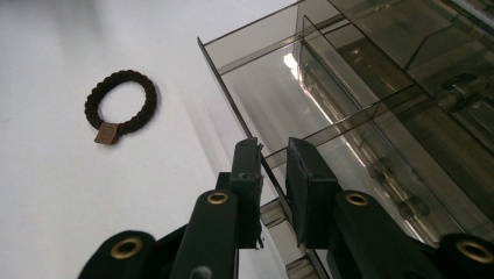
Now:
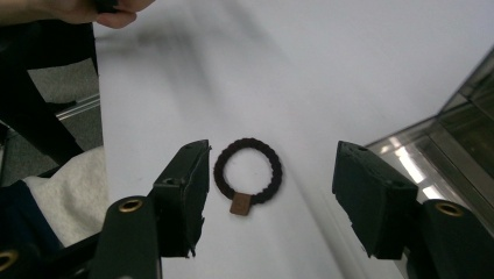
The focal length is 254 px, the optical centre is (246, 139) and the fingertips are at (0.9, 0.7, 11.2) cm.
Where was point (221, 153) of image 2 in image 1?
[95, 86]
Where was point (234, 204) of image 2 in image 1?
[100, 133]
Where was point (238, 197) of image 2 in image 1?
[105, 126]
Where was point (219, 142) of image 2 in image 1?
[97, 76]
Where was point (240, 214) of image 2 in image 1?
[105, 143]
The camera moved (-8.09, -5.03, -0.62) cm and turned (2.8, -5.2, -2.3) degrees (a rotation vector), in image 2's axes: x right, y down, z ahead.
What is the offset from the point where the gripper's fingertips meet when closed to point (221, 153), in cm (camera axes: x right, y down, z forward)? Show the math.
Same point in image 1: (95, 86)
Lens distortion: small
Corrected for the turn = (95, 86) rotated by (-2.8, 5.2, 2.3) degrees = (128, 96)
Disparity in x = 128 - 221 = -93 px
Pixels from centre = 128 - 246 = -118 px
Depth = (focal length · move right - pixels from centre · move ahead) / disparity = (254 · (-8.09) - (-118) · (-0.62)) / (-93) = (-2054.86 - 73.16) / (-93) = -2128.02 / (-93) = 22.9 cm
Right of the camera = (x - centre x) · depth / focal length = (221 - 246) · 22.9 / 254 = -2.3 cm
Down from the camera = (y - centre y) · depth / focal length = (153 - 139) · 22.9 / 254 = 1.3 cm
From the fingertips = (right, down, depth) - fingertips = (-2.3, 1.3, 22.9) - (0.9, 0.7, 11.2) = (-3.2, 0.6, 11.7) cm
Between the fingers? no
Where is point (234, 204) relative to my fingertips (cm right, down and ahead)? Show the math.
Same point in image 1: (100, 133)
Lens distortion: small
Corrected for the turn = (100, 133) rotated by (-2.8, 5.2, 2.3) degrees = (129, 140)
Disparity in x = 129 - 234 = -105 px
Pixels from centre = 129 - 246 = -117 px
Depth = (focal length · move right - pixels from centre · move ahead) / disparity = (254 · (-8.09) - (-117) · (-0.62)) / (-105) = (-2054.86 - 72.54) / (-105) = -2127.4 / (-105) = 20.3 cm
Right of the camera = (x - centre x) · depth / focal length = (234 - 246) · 20.3 / 254 = -1.0 cm
Down from the camera = (y - centre y) · depth / focal length = (204 - 139) · 20.3 / 254 = 5.2 cm
From the fingertips = (right, down, depth) - fingertips = (-1.0, 5.2, 20.3) - (0.9, 0.7, 11.2) = (-1.9, 4.5, 9.1) cm
Between the fingers? no
